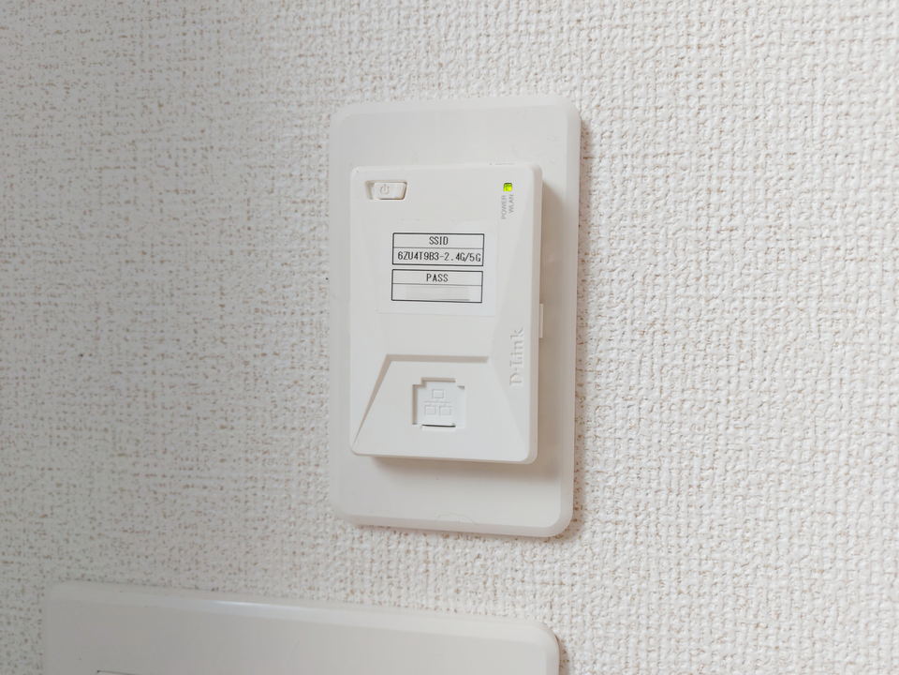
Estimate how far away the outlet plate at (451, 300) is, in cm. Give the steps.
Opposite edges: (454, 100), (454, 530)
Actual size ~ 11.4 cm
Size in the image = 530 - 100 = 430 px
Focal length ~ 620 px
Distance = focal length * actual size / size in the image = 620 * 11.4 / 430 = 16.4 cm
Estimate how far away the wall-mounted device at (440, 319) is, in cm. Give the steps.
Opposite edges: (453, 100), (453, 532)
Actual size ~ 11.5 cm
Size in the image = 532 - 100 = 432 px
Distance = focal length * actual size / size in the image = 620 * 11.5 / 432 = 16.5 cm
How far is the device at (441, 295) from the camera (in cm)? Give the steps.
Opposite edges: (454, 101), (454, 530)
Actual size ~ 11.4 cm
Size in the image = 530 - 101 = 429 px
Distance = focal length * actual size / size in the image = 620 * 11.4 / 429 = 16.5 cm
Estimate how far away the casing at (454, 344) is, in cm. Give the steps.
Opposite edges: (454, 100), (454, 530)
Actual size ~ 11.4 cm
Size in the image = 530 - 100 = 430 px
Distance = focal length * actual size / size in the image = 620 * 11.4 / 430 = 16.4 cm
